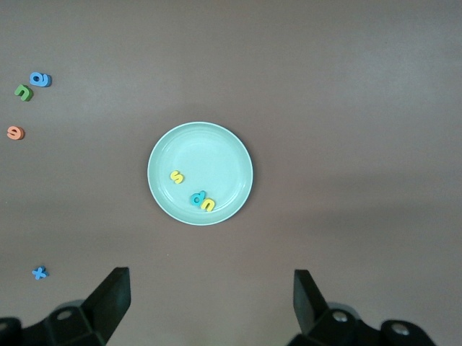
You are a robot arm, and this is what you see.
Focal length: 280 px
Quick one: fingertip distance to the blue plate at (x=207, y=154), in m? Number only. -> 0.389
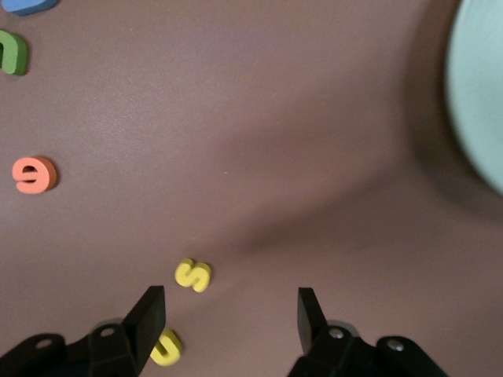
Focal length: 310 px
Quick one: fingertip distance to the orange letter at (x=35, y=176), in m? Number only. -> 0.161
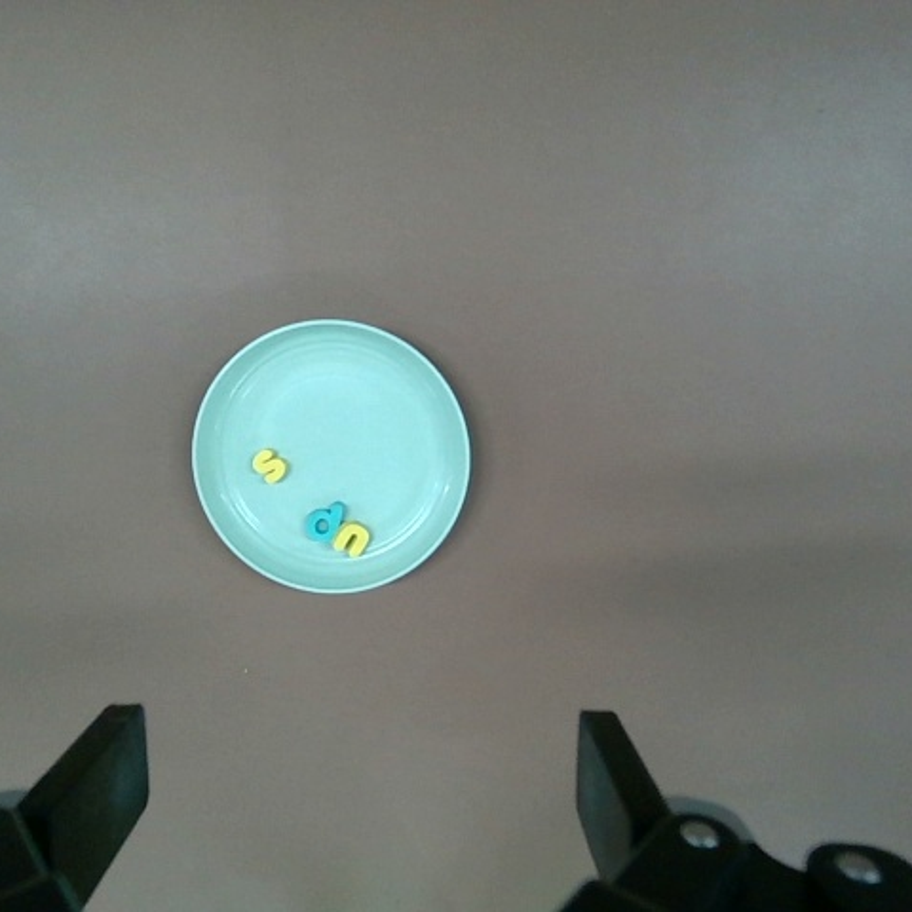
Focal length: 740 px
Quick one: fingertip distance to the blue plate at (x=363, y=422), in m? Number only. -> 0.387
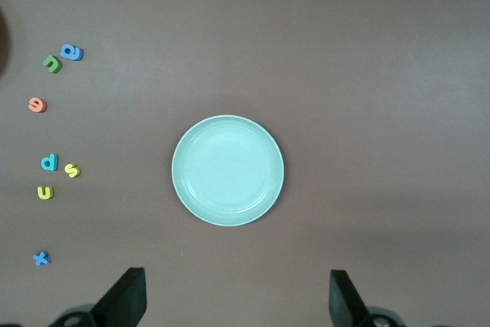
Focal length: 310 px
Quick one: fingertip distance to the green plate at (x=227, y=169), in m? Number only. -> 0.415
